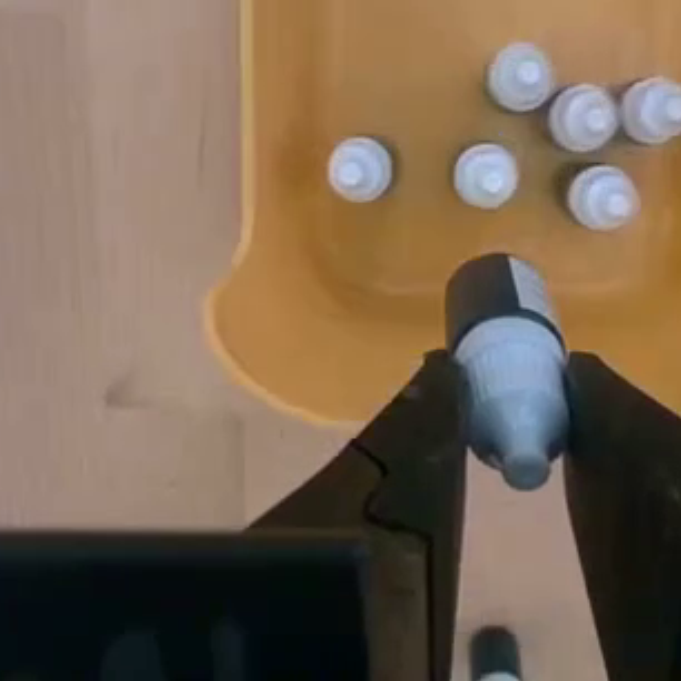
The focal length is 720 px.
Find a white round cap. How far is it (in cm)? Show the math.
Pixel: (655, 99)
Opposite edges: (658, 76), (658, 143)
Size in the image = 143 − 76 = 67 px
Real size ≈ 1.7 cm
Distance from the camera = focal length × real size / size in the image = 720 × 1.7 / 67 = 18.3 cm
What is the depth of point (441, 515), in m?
0.071
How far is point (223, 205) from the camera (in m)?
0.231
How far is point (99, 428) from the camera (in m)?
0.246
